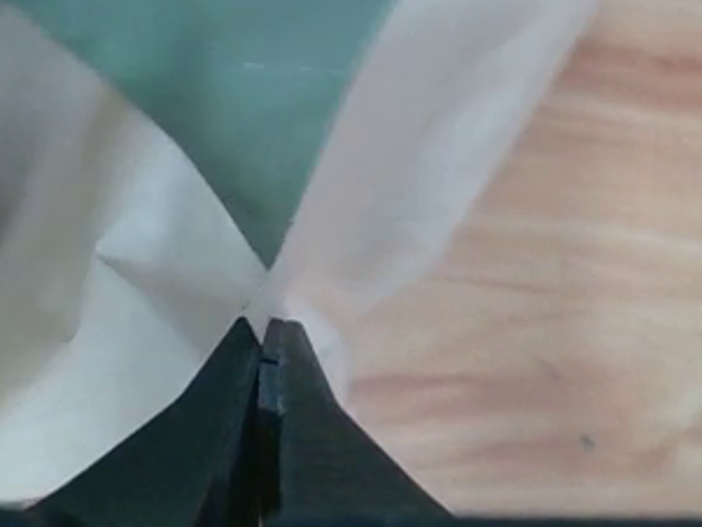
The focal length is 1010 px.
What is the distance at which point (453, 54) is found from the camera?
0.263 m

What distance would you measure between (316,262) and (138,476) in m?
0.166

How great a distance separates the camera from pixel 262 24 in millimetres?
251

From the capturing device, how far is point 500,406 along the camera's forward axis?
0.264m

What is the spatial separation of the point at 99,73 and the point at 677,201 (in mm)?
159

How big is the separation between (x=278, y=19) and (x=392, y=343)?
87 millimetres

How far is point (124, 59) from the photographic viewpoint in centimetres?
24.1

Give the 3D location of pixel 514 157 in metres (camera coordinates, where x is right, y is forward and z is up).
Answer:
(0.043, 0.268, 0.028)

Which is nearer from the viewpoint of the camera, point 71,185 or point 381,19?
point 71,185

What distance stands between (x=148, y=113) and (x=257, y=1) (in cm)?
4.0

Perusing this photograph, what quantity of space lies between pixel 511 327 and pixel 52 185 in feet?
0.401

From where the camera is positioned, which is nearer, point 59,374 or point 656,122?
point 59,374

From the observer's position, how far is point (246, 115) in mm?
249

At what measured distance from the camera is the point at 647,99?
27.9 centimetres

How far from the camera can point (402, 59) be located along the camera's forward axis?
0.854 feet

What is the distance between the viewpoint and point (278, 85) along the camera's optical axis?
0.251 meters

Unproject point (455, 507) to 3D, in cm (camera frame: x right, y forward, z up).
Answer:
(2.6, 26.0, -6.2)

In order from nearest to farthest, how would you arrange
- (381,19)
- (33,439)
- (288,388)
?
(288,388)
(33,439)
(381,19)

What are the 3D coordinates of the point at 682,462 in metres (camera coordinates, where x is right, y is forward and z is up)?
(0.089, 0.277, -0.054)

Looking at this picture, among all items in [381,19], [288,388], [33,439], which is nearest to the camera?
[288,388]

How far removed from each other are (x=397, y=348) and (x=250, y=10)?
93 millimetres

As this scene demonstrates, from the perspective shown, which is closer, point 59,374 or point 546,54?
point 59,374

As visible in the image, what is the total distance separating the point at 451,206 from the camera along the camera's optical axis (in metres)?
0.263
